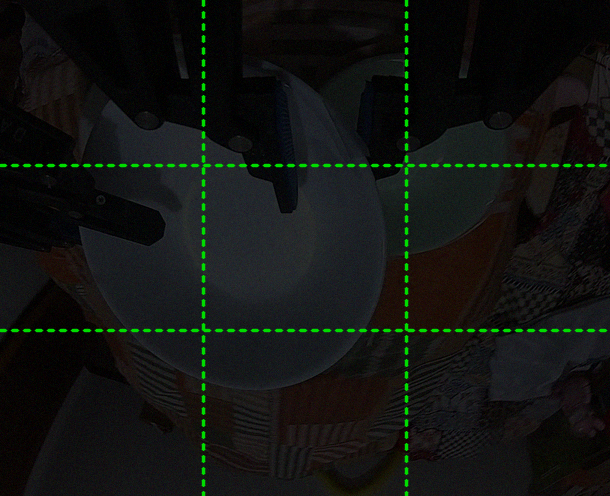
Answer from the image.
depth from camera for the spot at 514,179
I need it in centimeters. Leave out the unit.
22.2
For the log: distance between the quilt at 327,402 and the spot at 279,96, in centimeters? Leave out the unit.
49.8
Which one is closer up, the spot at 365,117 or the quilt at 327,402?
spot at 365,117
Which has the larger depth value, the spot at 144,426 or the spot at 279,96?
spot at 144,426
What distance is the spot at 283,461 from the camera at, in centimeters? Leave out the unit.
61.7
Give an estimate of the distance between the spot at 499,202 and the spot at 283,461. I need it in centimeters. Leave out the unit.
71.7
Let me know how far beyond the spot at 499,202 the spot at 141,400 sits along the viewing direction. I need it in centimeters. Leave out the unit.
149.5
